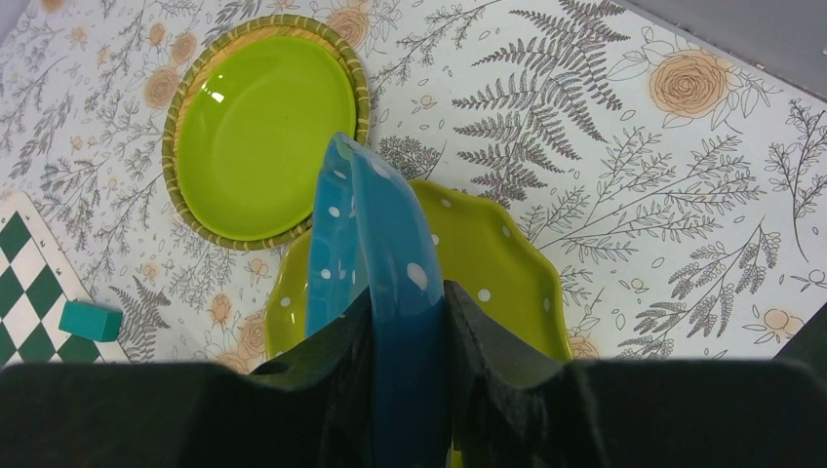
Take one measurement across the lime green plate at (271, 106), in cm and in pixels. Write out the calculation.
True size ≈ 15.1 cm
Edge pixels: (211, 230), (312, 42)
Apparent size = √((312 − 211)² + (230 − 42)²) = 213 px
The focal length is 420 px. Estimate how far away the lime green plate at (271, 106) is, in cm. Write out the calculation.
Depth = focal length × true size / apparent size = 420 × 15.1 / 213 = 29.8 cm
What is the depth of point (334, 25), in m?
0.325
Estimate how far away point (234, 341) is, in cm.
31.4
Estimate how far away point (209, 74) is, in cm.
32.6
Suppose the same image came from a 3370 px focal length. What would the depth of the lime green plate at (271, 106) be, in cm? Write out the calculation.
Depth = focal length × true size / apparent size = 3370 × 15.1 / 213 = 238.9 cm
